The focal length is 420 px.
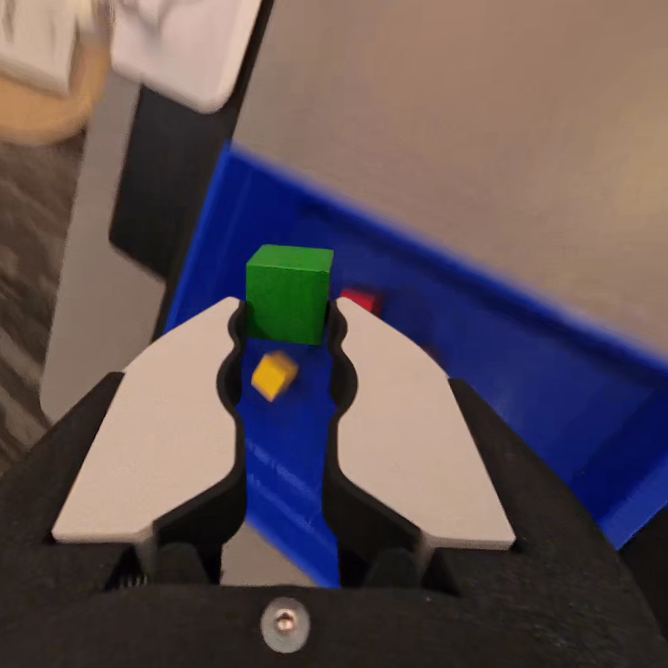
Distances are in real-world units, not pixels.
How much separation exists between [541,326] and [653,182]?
3.81 inches

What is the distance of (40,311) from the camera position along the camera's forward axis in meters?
1.661

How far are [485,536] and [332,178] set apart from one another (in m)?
0.297

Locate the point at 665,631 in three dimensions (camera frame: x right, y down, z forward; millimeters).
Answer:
(195, 177, 276)

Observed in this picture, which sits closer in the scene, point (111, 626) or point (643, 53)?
point (111, 626)

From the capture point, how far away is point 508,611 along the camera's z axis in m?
0.058

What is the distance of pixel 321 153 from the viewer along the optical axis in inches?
12.63

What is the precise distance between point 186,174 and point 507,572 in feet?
1.290

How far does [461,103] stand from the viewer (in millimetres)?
280

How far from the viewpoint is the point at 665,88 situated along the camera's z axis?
24.3 centimetres

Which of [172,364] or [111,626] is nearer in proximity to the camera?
[111,626]

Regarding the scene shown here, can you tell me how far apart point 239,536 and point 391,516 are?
1.383ft

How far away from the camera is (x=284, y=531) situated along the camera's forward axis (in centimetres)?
28.4

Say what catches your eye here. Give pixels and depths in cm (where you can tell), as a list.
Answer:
- blue bin (549, 376): 29.1 cm
- green cube (288, 299): 12.6 cm
- yellow cube (272, 375): 34.3 cm
- red cube (359, 300)

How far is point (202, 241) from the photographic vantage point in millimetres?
258

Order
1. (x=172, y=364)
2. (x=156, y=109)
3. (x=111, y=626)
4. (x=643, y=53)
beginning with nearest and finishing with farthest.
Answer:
(x=111, y=626) < (x=172, y=364) < (x=643, y=53) < (x=156, y=109)

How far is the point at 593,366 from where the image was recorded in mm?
280

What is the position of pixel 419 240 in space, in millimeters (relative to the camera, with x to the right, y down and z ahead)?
(39, -45, 206)
